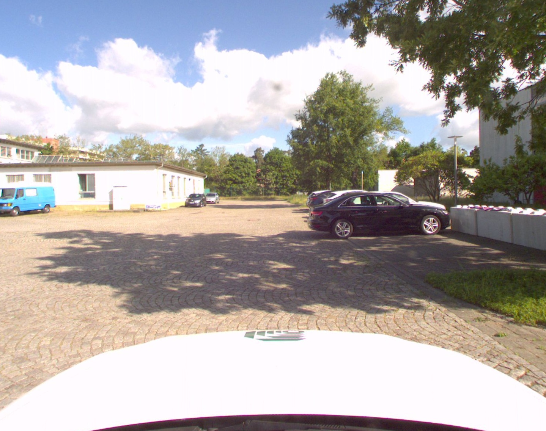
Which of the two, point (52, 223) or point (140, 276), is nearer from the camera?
point (140, 276)

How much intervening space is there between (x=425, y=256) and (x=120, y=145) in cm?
7962

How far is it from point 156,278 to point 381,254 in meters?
5.20

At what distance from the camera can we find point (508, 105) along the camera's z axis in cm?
694

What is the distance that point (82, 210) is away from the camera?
31.9 metres

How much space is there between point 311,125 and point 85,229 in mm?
19266

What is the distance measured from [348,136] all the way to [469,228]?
1941cm

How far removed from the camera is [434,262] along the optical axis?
7843mm

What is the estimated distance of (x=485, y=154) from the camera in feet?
96.5

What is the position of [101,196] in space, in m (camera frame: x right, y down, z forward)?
(-15.01, -1.69, 31.90)

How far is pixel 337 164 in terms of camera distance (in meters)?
31.4

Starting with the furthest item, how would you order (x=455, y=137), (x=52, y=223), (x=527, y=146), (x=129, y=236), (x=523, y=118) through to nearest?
(x=52, y=223) > (x=455, y=137) > (x=129, y=236) > (x=527, y=146) > (x=523, y=118)

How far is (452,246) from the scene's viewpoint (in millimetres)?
9601

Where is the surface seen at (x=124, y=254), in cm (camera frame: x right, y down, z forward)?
(-435, 110, 1083)

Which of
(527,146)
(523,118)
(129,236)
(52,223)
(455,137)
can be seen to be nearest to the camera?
(523,118)

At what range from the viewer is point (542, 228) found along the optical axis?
855 cm

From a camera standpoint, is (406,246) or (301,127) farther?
(301,127)

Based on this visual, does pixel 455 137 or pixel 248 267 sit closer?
pixel 248 267

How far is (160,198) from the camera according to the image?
100 ft

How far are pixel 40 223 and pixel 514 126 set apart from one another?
23.5 meters

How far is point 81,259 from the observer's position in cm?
998

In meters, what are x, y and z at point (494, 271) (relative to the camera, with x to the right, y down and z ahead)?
(3.63, 0.89, 6.16)

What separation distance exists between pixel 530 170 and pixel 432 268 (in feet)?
46.7
